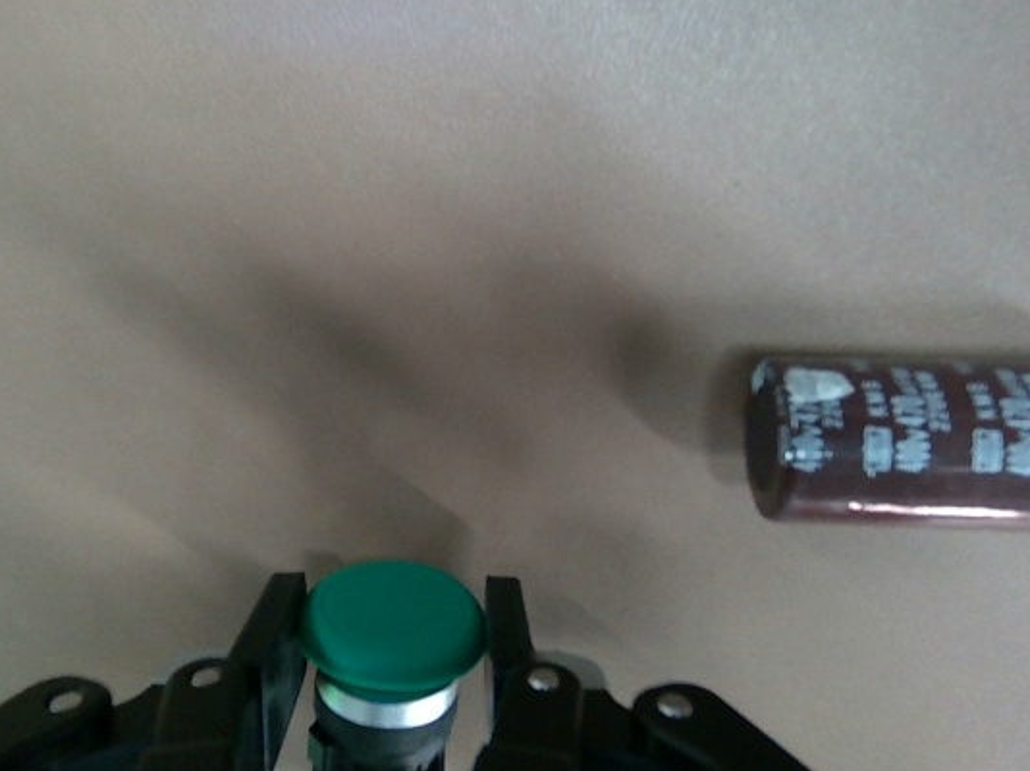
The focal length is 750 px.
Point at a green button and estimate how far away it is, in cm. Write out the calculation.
Location: (394, 629)
Edges: (391, 561), (391, 700)
Apparent size = 700 - 561 = 139 px
Actual size ≈ 2.8 cm
Distance from the camera = focal length * actual size / apparent size = 750 * 2.8 / 139 = 15.1 cm
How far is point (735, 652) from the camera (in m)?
0.16
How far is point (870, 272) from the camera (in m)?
0.14
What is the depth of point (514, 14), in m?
0.13
